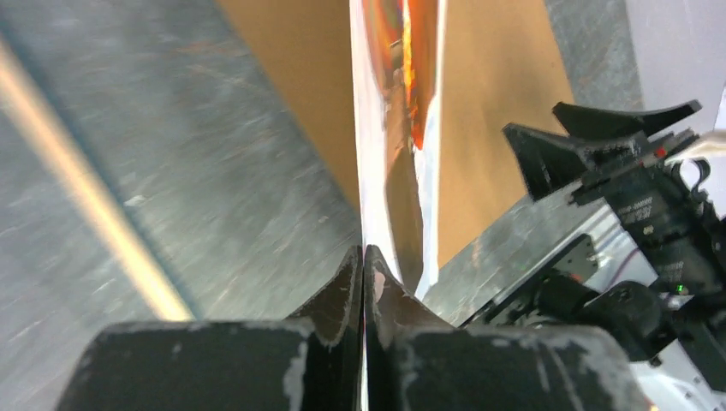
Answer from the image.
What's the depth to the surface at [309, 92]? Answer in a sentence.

The surface at [309, 92] lies at roughly 12.9 in from the camera.

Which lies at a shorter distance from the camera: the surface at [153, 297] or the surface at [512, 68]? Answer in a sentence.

Of the surface at [153, 297] and the surface at [512, 68], the lower depth value goes to the surface at [153, 297].

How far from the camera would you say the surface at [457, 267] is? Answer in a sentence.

In this image, the depth of the surface at [457, 267] is roughly 17.4 in.

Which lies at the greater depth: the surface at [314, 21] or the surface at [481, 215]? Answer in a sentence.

Of the two, the surface at [314, 21] and the surface at [481, 215], the farther is the surface at [481, 215].

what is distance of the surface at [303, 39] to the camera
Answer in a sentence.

Judging by eye, the surface at [303, 39] is 12.4 in from the camera.

